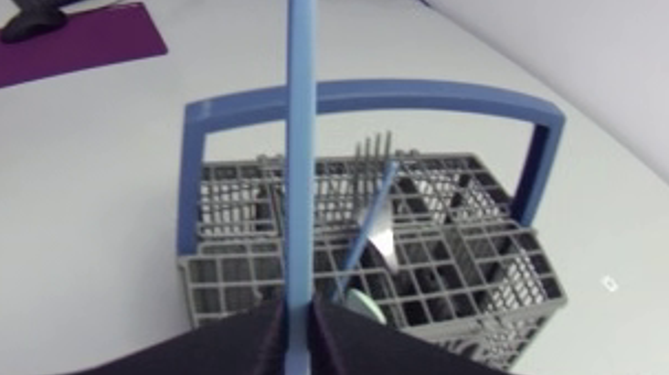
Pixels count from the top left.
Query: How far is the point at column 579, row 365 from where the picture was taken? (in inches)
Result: 15 inches.
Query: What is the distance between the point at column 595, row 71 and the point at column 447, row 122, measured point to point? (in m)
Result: 0.29 meters.
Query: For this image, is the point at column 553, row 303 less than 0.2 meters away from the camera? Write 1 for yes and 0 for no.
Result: 0
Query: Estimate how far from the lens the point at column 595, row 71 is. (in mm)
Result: 703 millimeters.
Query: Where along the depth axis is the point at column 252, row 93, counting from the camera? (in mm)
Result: 222 millimeters.
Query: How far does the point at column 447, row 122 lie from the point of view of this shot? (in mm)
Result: 644 millimeters.
